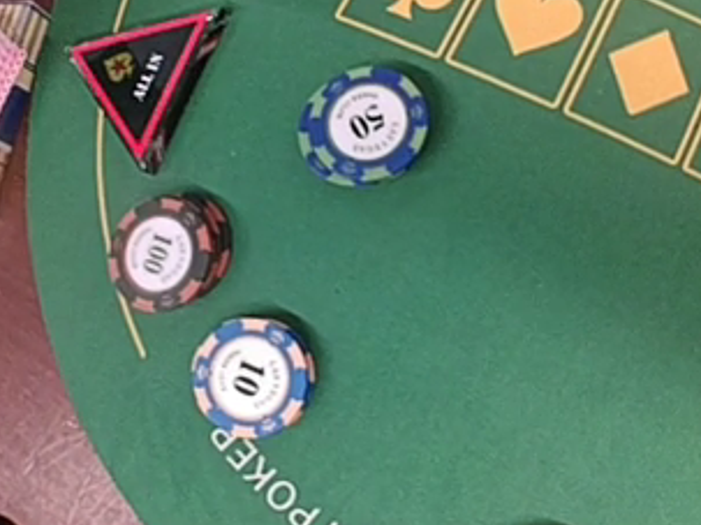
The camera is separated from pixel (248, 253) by 27.5 cm.
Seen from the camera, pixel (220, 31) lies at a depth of 28.9 cm.
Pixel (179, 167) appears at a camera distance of 28.6 cm.
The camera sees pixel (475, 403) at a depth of 25.0 cm.
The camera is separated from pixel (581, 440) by 24.1 cm.
